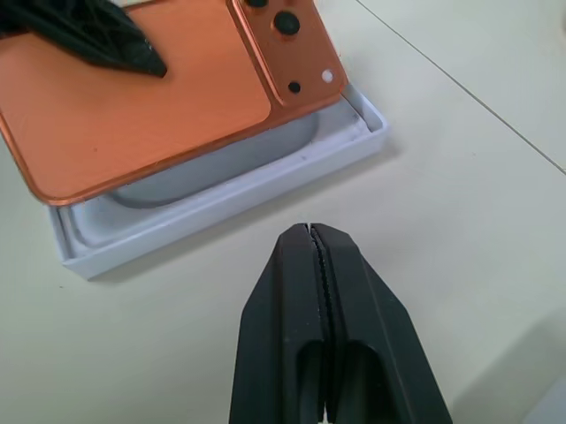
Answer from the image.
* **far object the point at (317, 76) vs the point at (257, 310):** the point at (317, 76)
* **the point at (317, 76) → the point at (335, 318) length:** 0.157 meters
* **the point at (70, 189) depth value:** 0.151 meters
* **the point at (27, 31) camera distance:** 0.147 meters
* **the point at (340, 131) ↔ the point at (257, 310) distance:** 0.175 meters
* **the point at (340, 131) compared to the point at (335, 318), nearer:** the point at (335, 318)
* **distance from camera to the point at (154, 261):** 0.179 meters
